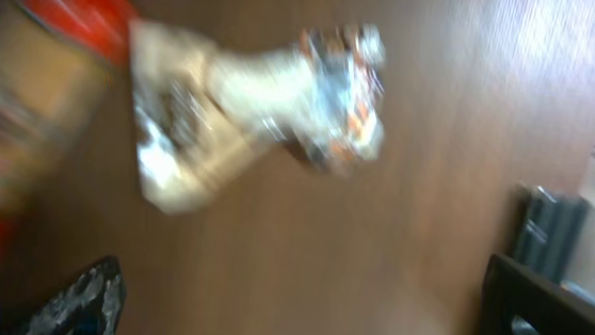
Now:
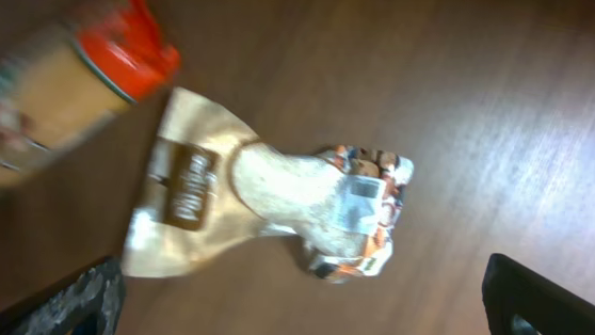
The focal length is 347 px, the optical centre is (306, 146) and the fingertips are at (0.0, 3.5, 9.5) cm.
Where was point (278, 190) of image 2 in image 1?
[254, 90]
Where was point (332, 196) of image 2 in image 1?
[306, 82]
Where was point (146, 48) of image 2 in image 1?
out of view
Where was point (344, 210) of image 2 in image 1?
[321, 92]
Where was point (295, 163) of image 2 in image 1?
[263, 61]
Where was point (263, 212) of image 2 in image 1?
[246, 114]
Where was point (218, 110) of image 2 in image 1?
[175, 31]
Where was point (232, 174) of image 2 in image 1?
[208, 87]
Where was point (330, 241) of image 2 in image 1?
[314, 123]
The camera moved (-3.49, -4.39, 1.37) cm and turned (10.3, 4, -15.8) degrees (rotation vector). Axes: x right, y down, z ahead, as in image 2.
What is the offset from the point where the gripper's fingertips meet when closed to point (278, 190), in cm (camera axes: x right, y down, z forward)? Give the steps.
Match in image 1: (254, 90)
Lens distortion: small
Without the rotation = (254, 90) rotated by (-10.3, -4, 15.8) degrees = (239, 137)
Disparity in y = 137 - 190 = -53 px
Pixels from centre = 137 - 146 = -9 px
Depth = (focal length × move down - pixels from centre × move ahead) / disparity = (347 × (-4.39) - (-9) × 1.37) / (-53) = (-1523.33 - (-12.33)) / (-53) = -1511 / (-53) = 28.5 cm
Right of the camera = (x - centre x) × depth / focal length = (278 - 306) × 28.5 / 347 = -2.3 cm
Down from the camera = (y - centre y) × depth / focal length = (190 - 146) × 28.5 / 347 = 3.6 cm
Offset = (right, down, depth) - fingertips = (-2.3, 3.6, 28.5) - (0.0, 3.5, 9.5) = (-2.3, 0.1, 19.0) cm
Between the fingers? no
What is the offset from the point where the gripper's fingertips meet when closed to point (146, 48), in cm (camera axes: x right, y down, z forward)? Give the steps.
Match in image 1: out of view, so can't triangulate
Depth by eye ≈ 27.6 cm
Right of the camera = (x - centre x) × depth / focal length = (146 - 306) × 27.6 / 347 = -12.7 cm
Down from the camera = (y - centre y) × depth / focal length = (48 - 146) × 27.6 / 347 = -7.8 cm
Offset = (right, down, depth) - fingertips = (-12.7, -7.8, 27.6) - (0.0, 3.5, 9.5) = (-12.7, -11.3, 18.1) cm
Between the fingers? no
